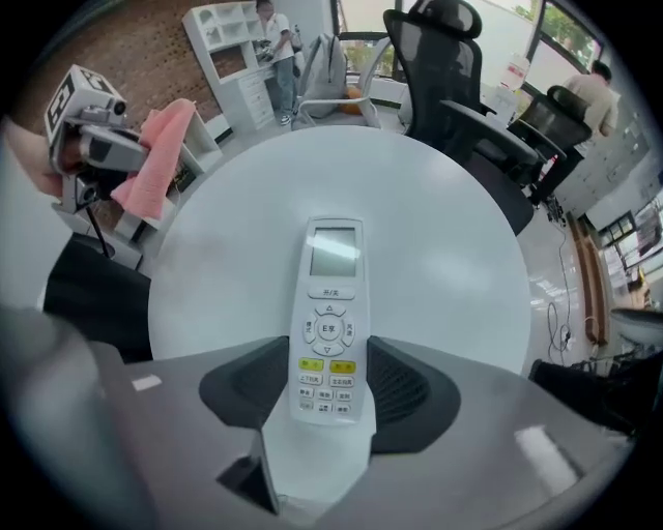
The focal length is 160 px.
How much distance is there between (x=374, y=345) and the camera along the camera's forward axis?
95 mm

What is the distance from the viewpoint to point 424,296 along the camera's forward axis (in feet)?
0.45

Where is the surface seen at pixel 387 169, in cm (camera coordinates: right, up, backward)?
(8.2, 13.2, -19.3)

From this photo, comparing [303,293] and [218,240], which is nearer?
[303,293]

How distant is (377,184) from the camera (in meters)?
0.18

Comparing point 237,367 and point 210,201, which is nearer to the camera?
point 237,367

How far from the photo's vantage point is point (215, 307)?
5.94 inches

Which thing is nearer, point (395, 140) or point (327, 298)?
point (327, 298)

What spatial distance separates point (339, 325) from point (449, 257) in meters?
0.14

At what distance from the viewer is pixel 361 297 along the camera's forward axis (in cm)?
11.2

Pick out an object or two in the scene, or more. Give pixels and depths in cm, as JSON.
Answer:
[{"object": "remote control", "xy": [328, 310], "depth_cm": 11.2}]

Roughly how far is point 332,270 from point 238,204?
0.564 feet

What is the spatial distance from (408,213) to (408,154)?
12.2 cm

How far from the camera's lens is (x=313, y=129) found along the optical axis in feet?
0.78

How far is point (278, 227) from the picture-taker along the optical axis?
17.6 cm

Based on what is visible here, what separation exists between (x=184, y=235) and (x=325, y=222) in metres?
0.22

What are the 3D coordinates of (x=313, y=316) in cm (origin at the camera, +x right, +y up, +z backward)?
(-1.2, -3.9, -11.1)

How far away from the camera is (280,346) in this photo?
9.8 cm
